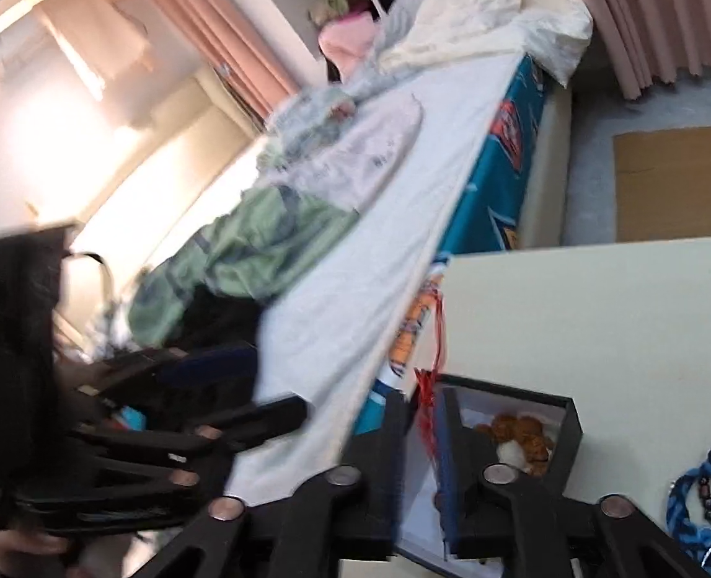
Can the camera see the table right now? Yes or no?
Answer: yes
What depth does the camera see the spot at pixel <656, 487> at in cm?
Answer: 14.7 centimetres
